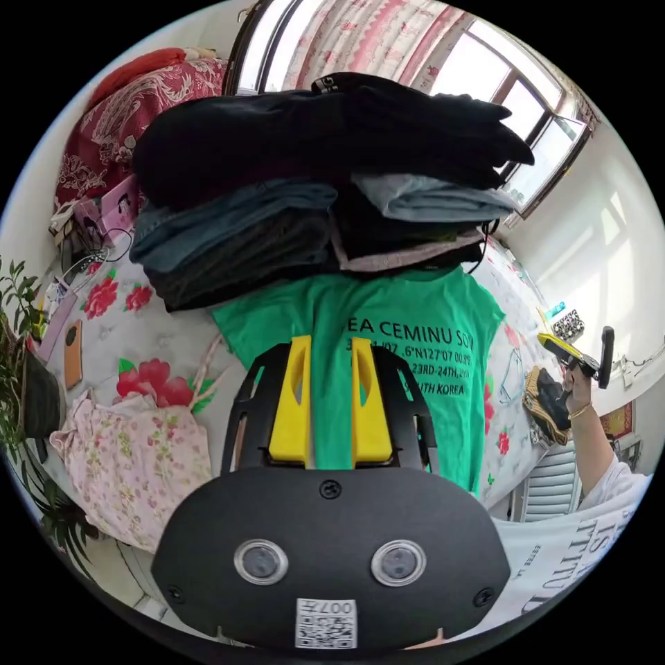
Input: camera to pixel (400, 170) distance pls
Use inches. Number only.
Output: 8.2
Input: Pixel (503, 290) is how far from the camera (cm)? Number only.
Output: 91.2
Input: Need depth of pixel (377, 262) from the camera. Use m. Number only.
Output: 0.406
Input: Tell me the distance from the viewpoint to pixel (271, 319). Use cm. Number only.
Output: 39.3
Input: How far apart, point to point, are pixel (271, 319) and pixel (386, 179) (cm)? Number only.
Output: 32.9
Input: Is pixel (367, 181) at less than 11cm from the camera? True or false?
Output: False
